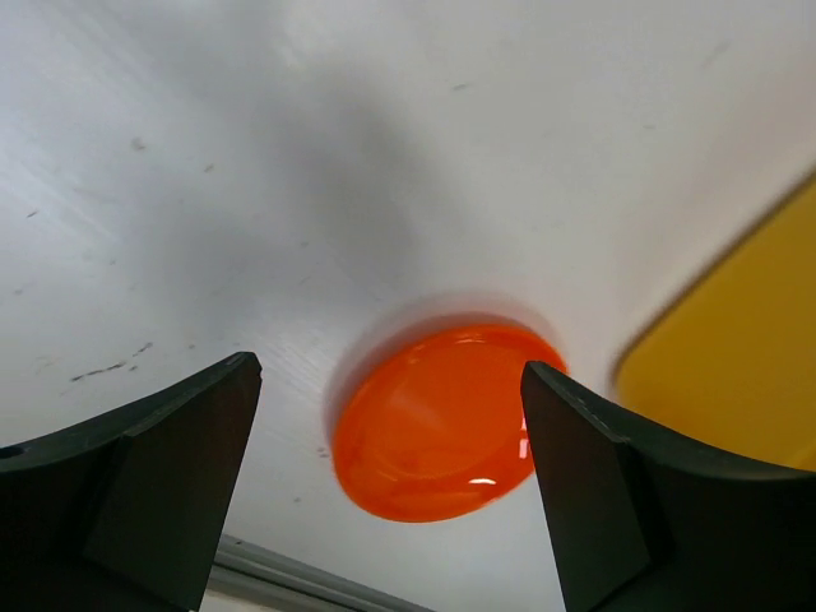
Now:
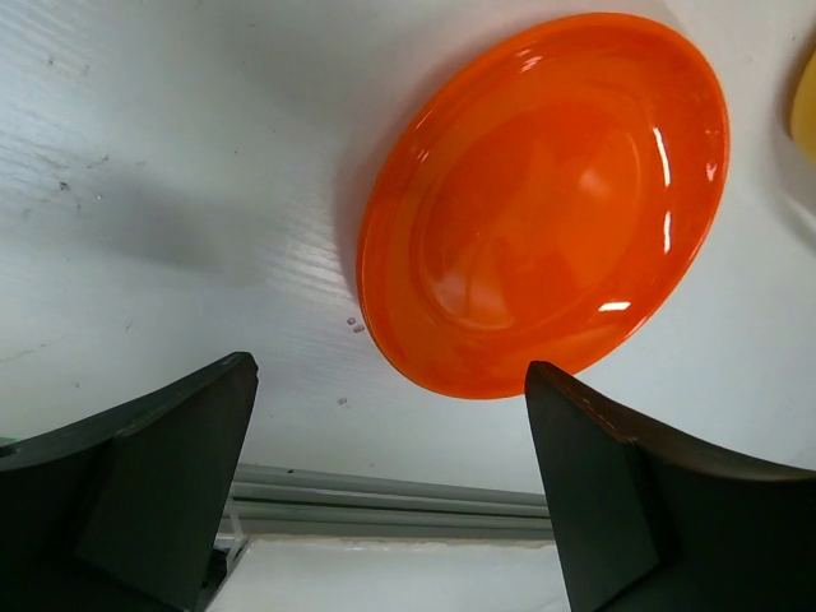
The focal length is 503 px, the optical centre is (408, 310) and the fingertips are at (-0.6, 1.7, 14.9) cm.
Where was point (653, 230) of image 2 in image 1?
[516, 442]
